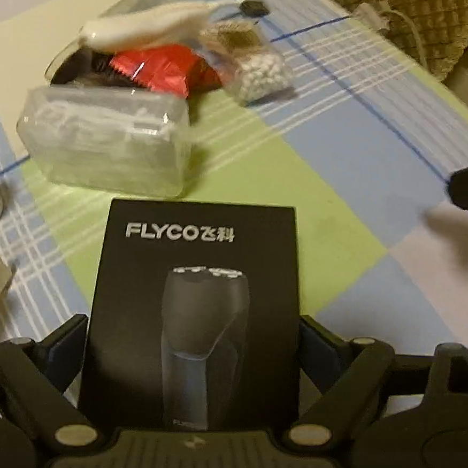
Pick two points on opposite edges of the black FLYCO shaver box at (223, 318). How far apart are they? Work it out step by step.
Real size ≈ 7.4 cm
Edges: (91, 313), (297, 322)
Size in the image = √((297 − 91)² + (322 − 313)²) = 206 px
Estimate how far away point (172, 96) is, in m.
0.18
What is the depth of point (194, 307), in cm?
13.6
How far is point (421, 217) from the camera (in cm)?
21.6
